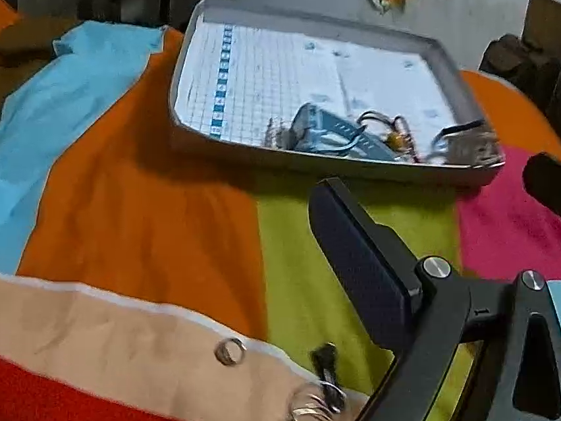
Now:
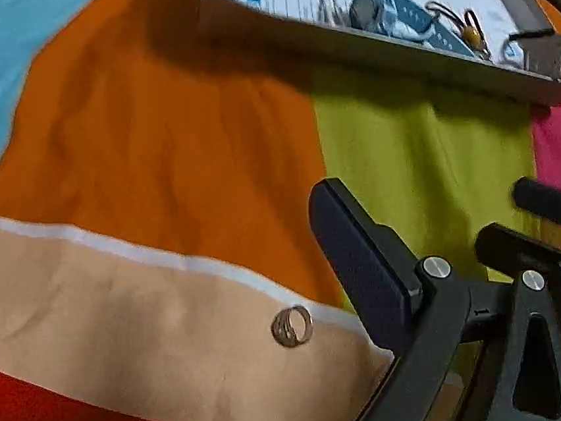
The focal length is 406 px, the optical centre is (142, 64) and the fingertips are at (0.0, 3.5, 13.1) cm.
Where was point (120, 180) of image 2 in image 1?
[115, 254]
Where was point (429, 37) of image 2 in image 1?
[352, 147]
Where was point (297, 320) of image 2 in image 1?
[233, 348]
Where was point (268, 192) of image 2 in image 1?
[219, 265]
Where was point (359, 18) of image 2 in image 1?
[296, 135]
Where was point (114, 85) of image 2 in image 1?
[110, 186]
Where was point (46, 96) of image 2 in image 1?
[63, 193]
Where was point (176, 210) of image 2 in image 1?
[152, 274]
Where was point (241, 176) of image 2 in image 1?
[199, 254]
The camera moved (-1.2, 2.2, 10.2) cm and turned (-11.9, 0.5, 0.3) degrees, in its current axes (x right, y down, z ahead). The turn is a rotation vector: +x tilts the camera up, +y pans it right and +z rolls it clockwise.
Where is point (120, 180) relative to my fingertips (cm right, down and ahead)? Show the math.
Match in image 1: (115, 254)
Lens distortion: too large to triangulate
Estimated depth ~ 21.1 cm
Right of the camera ~ -1.1 cm
Down from the camera ~ 6.2 cm
From the fingertips = (right, down, depth) - fingertips = (-1.1, 6.2, 21.1) - (0.0, 3.5, 13.1) = (-1.1, 2.7, 8.0) cm
Between the fingers? no
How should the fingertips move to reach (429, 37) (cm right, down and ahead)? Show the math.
Match in image 1: (352, 147)
Lens distortion: too large to triangulate
Estimated depth ~ 22.4 cm
Right of the camera ~ 19.5 cm
Down from the camera ~ -1.8 cm
From the fingertips = (right, down, depth) - fingertips = (19.5, -1.8, 22.4) - (0.0, 3.5, 13.1) = (19.5, -5.3, 9.3) cm
Between the fingers? no
